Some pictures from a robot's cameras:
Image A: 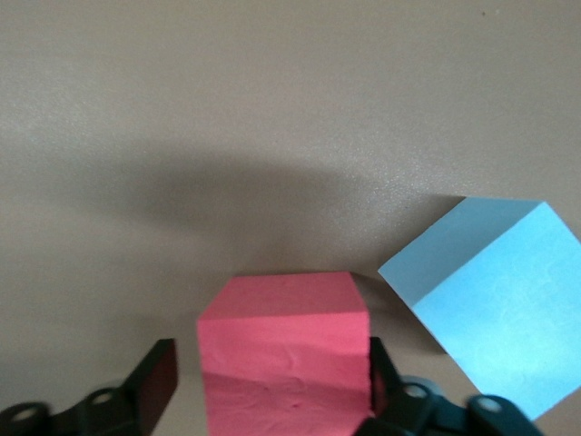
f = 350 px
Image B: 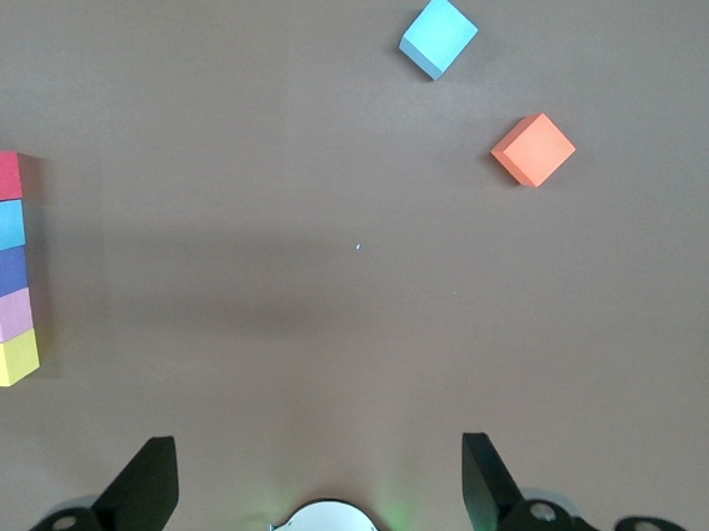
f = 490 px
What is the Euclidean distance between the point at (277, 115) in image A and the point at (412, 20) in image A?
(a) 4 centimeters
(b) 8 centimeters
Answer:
b
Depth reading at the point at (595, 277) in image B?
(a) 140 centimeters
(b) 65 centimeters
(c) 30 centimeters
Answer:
b
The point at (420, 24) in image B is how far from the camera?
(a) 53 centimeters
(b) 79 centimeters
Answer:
a
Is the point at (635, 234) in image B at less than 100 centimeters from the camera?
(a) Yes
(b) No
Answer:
a
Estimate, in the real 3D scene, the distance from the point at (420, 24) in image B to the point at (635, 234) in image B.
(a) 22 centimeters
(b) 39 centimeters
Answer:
b
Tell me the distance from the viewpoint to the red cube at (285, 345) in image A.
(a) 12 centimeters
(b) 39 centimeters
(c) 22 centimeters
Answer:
a
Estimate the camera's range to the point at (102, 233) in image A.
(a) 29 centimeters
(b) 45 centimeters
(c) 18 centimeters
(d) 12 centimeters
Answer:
c
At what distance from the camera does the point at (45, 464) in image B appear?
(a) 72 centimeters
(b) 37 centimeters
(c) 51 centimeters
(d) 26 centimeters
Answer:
a
